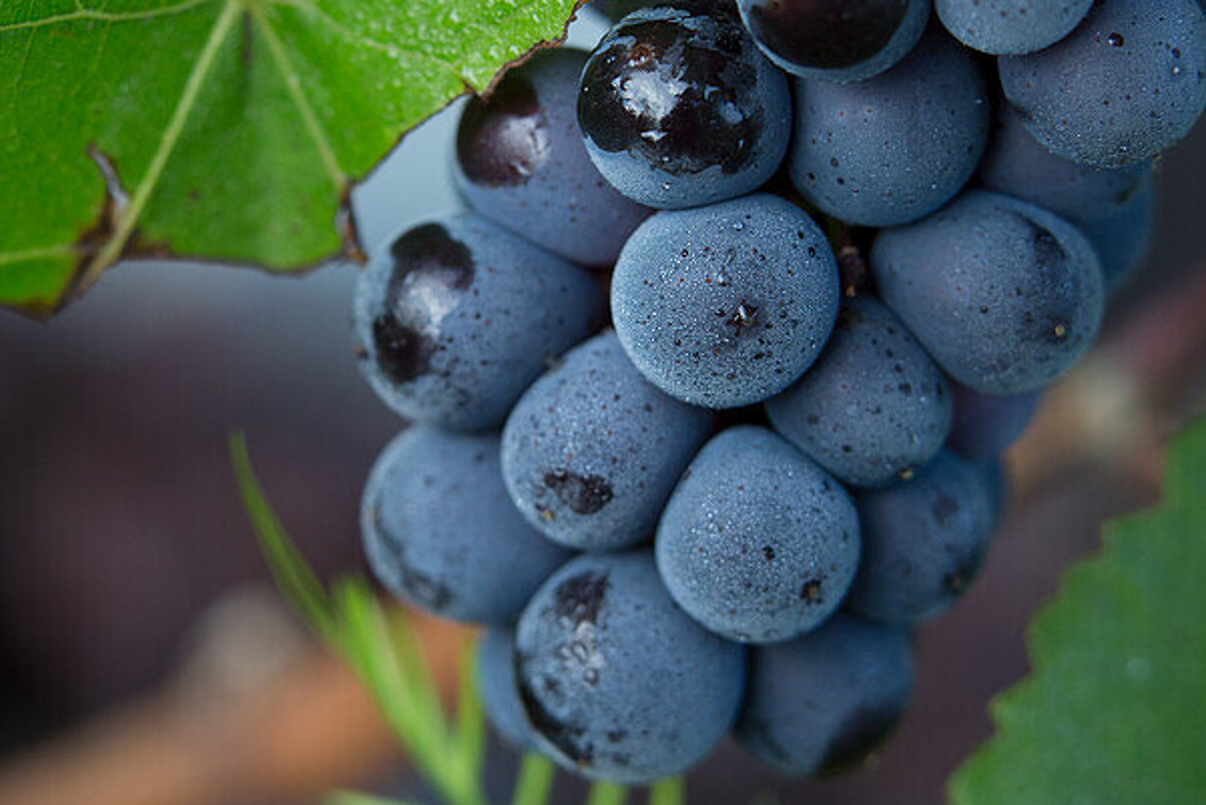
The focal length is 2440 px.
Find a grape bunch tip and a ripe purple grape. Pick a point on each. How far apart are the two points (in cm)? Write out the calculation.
Grape bunch tip: at (815, 163), depth ≈ 13.8 cm
Ripe purple grape: at (466, 322), depth ≈ 14.7 cm
Offset in the image plane ≈ 2.2 cm
Depth offset = 14.7 − 13.8 = 0.9 cm
Straight-line distance = √(offset in the image plane² + depth offset²) = √(2.2² + 0.9²) = 2.4 cm
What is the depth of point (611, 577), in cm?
15.0
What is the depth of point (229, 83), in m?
0.158
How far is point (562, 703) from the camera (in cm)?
14.9
